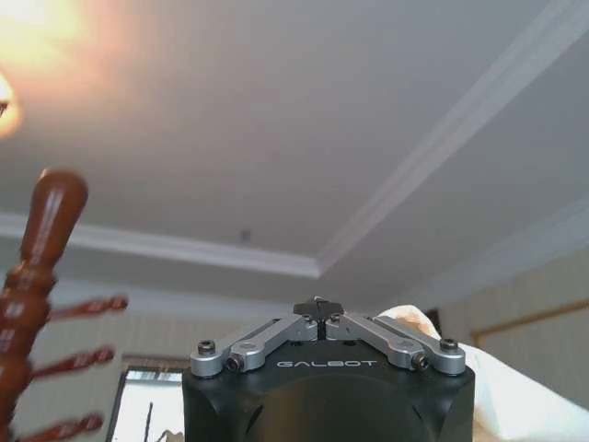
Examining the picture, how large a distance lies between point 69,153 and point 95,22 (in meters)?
0.86

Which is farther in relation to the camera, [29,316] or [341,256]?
[341,256]

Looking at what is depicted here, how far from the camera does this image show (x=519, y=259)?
2387mm

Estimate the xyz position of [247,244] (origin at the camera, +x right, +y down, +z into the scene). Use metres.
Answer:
(-0.385, 0.146, 2.834)

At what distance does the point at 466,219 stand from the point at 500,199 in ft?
0.82

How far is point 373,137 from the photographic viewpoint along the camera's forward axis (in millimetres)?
1785

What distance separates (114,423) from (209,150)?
2.47m

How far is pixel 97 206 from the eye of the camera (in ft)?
7.77

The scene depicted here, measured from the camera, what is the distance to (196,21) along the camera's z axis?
1.28 metres

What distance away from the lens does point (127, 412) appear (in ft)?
9.80

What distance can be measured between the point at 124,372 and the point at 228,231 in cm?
161.1

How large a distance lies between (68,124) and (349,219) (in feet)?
5.59

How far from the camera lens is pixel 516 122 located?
4.981ft

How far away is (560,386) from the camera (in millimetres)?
2029

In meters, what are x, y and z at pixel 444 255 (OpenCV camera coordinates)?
(1.101, 0.222, 2.704)

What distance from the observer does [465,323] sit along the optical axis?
2782 millimetres

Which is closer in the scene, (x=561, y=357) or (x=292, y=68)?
(x=292, y=68)

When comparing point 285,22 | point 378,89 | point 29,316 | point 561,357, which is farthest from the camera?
point 561,357

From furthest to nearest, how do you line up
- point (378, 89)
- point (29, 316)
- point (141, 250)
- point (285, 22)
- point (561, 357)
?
1. point (141, 250)
2. point (561, 357)
3. point (378, 89)
4. point (285, 22)
5. point (29, 316)

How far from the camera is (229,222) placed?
8.296ft

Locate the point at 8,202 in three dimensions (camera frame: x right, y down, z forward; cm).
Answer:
(-185.8, -15.3, 232.0)

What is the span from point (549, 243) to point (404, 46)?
1.62 metres

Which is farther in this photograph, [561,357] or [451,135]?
[561,357]
